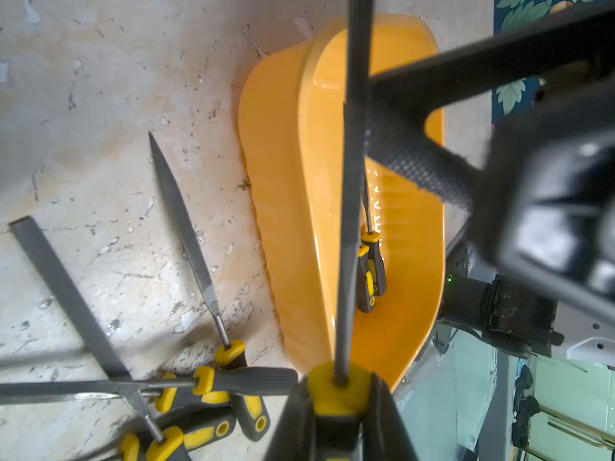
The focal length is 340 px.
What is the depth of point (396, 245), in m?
0.328
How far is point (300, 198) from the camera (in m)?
0.166
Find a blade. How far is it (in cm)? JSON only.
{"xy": [171, 191], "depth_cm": 17.2}
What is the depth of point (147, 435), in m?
0.177
